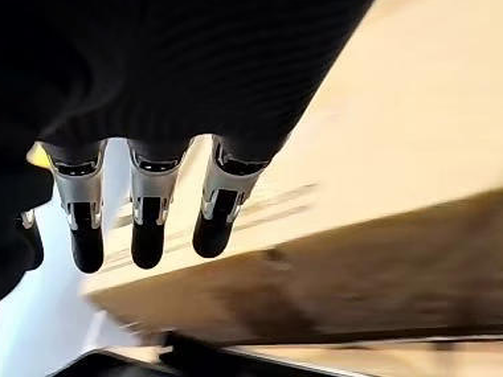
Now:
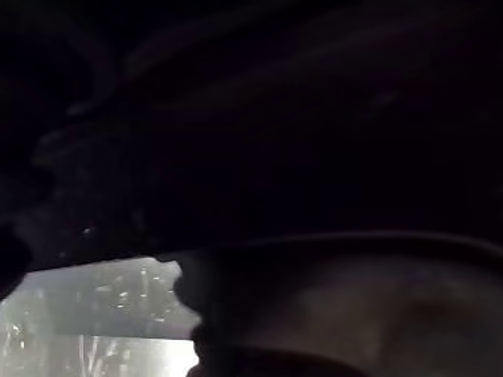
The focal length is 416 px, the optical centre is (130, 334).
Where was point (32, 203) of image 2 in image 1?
on the gripper
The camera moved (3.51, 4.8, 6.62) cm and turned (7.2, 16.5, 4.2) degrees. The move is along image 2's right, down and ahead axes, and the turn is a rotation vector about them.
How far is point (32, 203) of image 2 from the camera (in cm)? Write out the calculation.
Match in image 1: it moves with the camera, so can't triangulate
Estimated depth ≈ 6.1 cm
